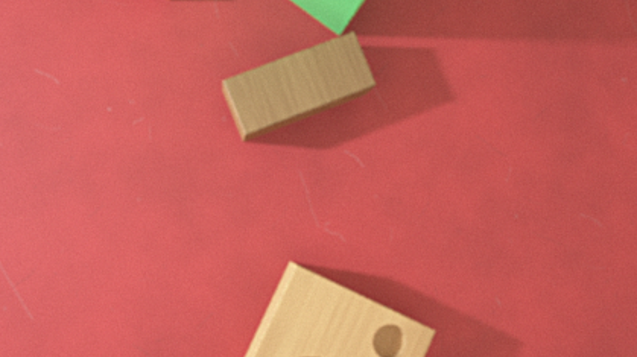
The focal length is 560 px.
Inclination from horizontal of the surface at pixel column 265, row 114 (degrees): 0
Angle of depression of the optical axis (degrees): 79
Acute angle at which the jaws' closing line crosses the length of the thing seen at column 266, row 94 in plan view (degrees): 23
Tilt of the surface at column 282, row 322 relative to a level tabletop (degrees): 1
